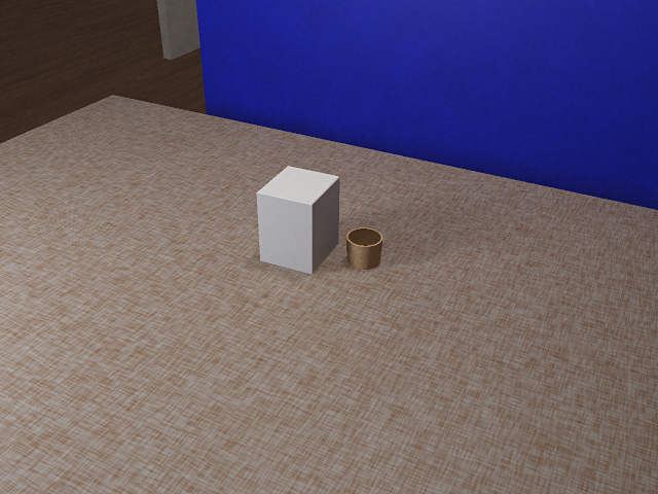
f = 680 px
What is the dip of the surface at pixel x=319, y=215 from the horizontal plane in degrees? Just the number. 90
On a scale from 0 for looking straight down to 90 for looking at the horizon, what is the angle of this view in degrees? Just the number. 58
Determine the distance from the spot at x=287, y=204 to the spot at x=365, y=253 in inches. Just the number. 4
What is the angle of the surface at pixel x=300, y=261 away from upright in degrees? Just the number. 0
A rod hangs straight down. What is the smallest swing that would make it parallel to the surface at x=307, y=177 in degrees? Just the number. 90
